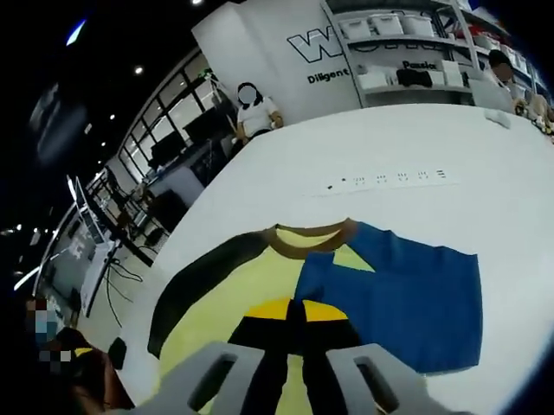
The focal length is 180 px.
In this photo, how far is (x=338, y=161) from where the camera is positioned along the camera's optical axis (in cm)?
40.4

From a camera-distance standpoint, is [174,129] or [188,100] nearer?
[188,100]

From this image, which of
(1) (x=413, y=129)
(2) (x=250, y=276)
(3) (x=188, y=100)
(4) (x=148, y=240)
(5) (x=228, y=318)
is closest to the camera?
(5) (x=228, y=318)

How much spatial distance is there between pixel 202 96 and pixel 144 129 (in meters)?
2.276

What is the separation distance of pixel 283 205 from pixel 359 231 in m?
0.170

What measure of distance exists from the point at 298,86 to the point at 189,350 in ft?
8.493

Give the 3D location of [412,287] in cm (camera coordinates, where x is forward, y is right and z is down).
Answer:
(15.3, 13.4, 7.5)

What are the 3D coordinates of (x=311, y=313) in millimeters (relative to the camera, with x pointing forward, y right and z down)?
(89, 13, 52)

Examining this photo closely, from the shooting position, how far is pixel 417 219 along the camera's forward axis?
21.5cm

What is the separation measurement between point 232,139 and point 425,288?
7.925 feet

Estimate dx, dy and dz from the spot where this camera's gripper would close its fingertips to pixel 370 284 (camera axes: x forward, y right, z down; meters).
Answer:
(0.051, 0.080, 0.019)

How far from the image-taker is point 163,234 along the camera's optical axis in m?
2.337

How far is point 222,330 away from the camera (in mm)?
205

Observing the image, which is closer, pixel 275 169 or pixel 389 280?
pixel 389 280

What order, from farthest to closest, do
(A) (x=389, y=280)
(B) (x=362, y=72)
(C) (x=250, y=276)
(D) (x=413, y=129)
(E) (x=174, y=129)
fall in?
(E) (x=174, y=129)
(B) (x=362, y=72)
(D) (x=413, y=129)
(C) (x=250, y=276)
(A) (x=389, y=280)

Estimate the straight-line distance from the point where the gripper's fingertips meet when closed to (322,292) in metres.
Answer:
0.076

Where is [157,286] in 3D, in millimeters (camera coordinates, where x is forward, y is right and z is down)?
(338, -313, 167)

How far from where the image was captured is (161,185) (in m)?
1.996

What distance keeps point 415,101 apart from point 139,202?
5593mm

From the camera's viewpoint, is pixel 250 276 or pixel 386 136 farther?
pixel 386 136

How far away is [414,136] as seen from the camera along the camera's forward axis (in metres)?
0.367

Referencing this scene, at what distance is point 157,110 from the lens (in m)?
2.863

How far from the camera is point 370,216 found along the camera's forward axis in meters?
0.257

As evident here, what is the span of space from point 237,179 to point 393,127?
523 millimetres

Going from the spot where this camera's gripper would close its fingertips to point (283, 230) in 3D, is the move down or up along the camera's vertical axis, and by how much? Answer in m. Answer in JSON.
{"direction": "up", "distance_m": 0.034}

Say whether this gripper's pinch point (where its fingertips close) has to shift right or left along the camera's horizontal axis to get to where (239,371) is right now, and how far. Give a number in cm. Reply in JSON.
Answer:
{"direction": "left", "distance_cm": 2.8}

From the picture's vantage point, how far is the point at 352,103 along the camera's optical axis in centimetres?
188.9
